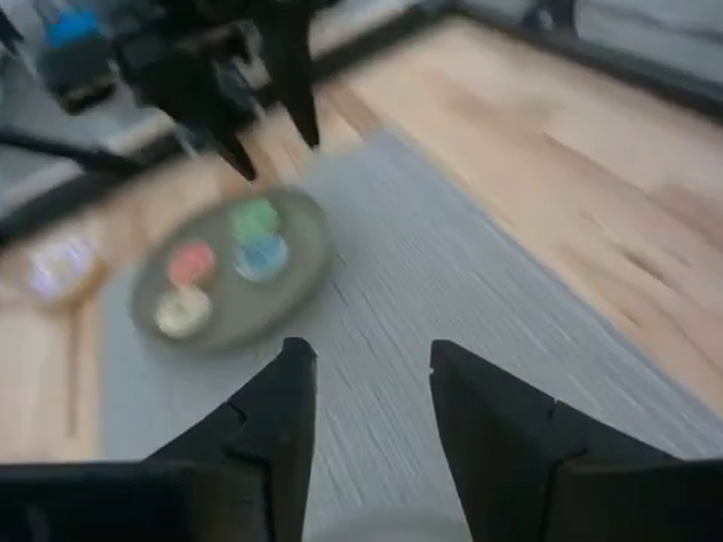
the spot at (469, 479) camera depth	3.4 inches.
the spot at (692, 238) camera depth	13.7 inches.
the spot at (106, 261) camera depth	21.1 inches.
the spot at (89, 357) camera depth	17.2 inches.
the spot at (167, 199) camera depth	23.3 inches.
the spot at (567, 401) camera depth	11.7 inches.
